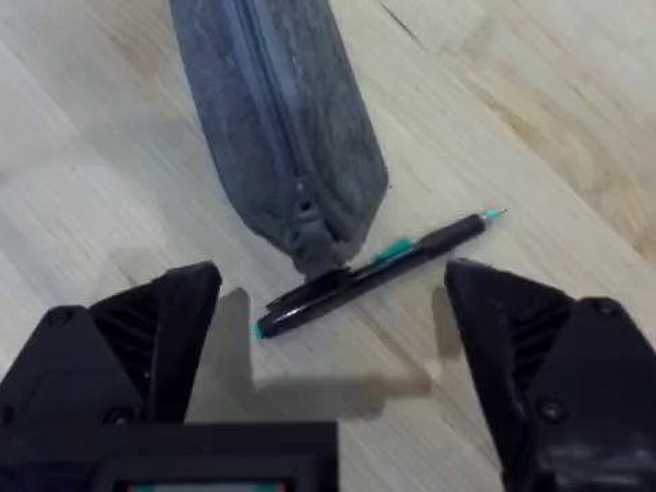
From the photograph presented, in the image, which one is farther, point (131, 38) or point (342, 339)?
point (131, 38)

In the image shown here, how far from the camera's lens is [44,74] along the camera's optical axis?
0.28 m

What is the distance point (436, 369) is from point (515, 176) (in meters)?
0.12

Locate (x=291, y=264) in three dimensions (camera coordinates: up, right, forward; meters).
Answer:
(-0.010, -0.019, 0.262)

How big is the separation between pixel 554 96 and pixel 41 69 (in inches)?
11.52

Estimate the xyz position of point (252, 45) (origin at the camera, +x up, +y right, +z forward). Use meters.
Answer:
(0.073, -0.028, 0.182)

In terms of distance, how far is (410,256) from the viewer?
256mm

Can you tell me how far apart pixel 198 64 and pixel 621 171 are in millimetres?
233

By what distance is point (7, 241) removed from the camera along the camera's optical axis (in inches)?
10.22

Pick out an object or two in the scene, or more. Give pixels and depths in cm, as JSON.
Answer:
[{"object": "pen", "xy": [372, 274], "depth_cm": 25.3}]

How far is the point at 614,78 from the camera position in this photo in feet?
0.96

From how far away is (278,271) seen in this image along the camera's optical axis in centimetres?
26.1

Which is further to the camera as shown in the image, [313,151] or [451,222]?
[451,222]

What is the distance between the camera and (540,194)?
27.5cm

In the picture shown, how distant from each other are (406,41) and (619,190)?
0.15 meters

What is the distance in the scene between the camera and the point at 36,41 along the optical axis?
28.4 cm

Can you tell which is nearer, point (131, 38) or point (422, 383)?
point (422, 383)

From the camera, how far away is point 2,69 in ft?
0.92
